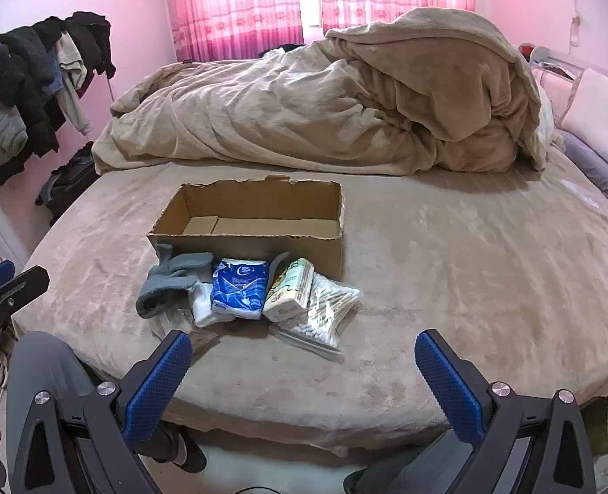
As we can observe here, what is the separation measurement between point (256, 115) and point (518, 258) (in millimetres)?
567

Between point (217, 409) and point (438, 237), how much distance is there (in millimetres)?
392

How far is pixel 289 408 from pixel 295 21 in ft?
9.589

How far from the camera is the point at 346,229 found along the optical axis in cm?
41.7

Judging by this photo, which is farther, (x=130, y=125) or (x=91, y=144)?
(x=91, y=144)

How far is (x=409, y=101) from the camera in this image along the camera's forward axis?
1.496ft

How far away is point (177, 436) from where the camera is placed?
0.487m

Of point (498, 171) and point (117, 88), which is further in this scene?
point (117, 88)

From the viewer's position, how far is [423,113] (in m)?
0.459

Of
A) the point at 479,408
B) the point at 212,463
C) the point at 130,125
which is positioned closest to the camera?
the point at 479,408

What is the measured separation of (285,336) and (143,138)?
2.135ft

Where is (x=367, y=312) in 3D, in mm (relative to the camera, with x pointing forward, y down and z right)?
(309, 77, 76)

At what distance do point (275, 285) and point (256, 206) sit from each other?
0.166 m

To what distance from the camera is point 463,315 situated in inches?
11.44

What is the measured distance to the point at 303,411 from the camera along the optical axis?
24.8 centimetres

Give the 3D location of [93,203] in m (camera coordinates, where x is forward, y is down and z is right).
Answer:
(0.539, -0.117, -0.542)

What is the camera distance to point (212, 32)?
2.032 m

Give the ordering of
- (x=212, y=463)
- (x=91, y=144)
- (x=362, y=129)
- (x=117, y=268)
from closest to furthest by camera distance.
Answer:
(x=117, y=268) → (x=362, y=129) → (x=212, y=463) → (x=91, y=144)

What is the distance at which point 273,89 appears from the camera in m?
0.516

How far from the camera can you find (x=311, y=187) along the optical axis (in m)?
0.386

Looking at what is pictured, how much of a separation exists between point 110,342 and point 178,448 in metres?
0.384

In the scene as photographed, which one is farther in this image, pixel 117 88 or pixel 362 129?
pixel 117 88

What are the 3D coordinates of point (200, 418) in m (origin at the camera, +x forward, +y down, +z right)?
(0.300, 0.236, -0.143)
